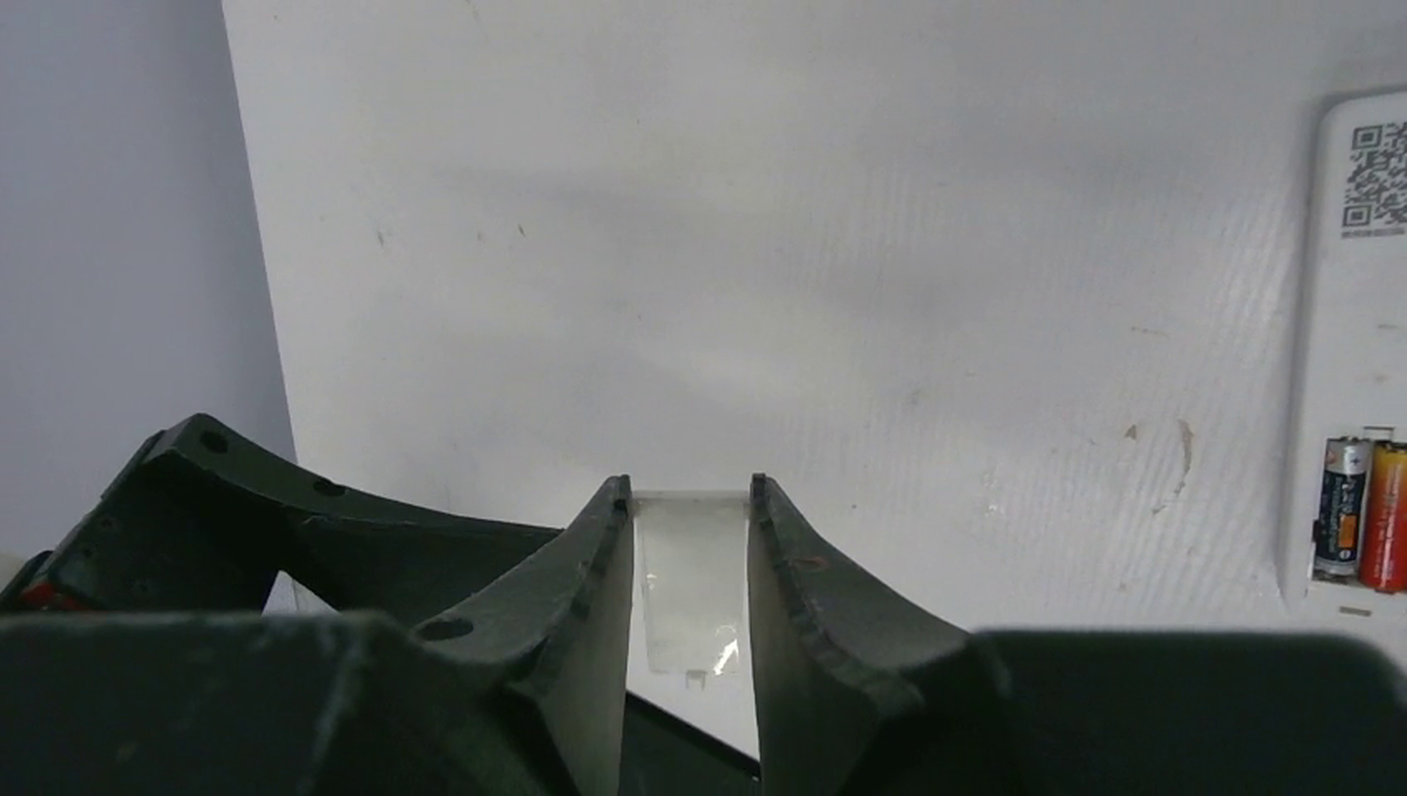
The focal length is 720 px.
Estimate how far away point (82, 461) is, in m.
0.526
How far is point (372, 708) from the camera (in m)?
0.033
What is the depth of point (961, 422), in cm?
28.5
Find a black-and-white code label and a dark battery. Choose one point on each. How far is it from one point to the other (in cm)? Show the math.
Black-and-white code label: pixel (1374, 194), depth ≈ 20.1 cm
Dark battery: pixel (1346, 451), depth ≈ 21.5 cm
Offset in the image plane ≈ 7.4 cm
Depth offset = 21.5 − 20.1 = 1.4 cm
Distance = √(offset in the image plane² + depth offset²) = √(7.4² + 1.4²) = 7.5 cm
